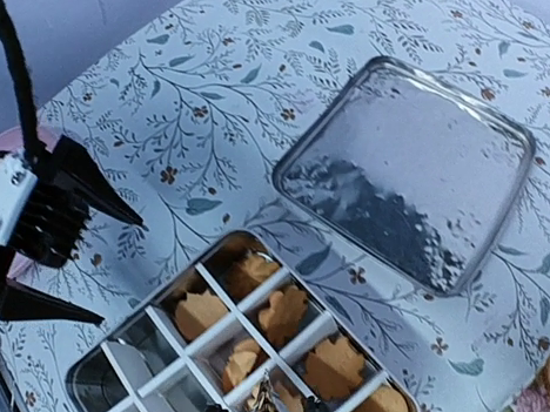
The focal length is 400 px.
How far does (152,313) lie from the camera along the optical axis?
0.258m

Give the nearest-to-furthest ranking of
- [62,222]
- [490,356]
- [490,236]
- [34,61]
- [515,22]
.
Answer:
[62,222] < [490,356] < [490,236] < [515,22] < [34,61]

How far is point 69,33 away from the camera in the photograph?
0.476 metres

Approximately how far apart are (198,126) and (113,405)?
267mm

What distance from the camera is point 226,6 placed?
1.536 ft

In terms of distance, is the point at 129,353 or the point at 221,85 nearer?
the point at 129,353

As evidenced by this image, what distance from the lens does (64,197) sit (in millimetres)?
159

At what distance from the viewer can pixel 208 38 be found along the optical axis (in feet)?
1.459

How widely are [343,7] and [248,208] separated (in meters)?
0.276

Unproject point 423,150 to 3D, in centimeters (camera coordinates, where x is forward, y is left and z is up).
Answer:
(33.2, -13.0, 4.8)

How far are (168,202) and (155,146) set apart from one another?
6.9 cm

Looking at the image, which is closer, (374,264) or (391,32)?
(374,264)

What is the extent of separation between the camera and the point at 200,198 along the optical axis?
0.350 metres

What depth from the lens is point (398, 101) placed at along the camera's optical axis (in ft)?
1.177

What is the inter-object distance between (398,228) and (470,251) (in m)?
0.061

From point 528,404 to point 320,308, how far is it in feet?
0.582

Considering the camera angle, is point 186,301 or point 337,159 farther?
point 337,159

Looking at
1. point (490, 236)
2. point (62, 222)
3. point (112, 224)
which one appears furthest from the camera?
point (112, 224)

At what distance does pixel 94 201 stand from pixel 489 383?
310mm

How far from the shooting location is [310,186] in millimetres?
336

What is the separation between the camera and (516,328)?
0.258m

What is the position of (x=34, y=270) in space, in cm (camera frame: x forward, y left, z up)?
(34.8, 24.1, -6.4)

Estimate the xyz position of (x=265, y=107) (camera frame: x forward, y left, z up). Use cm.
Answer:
(38.3, 0.9, 9.6)
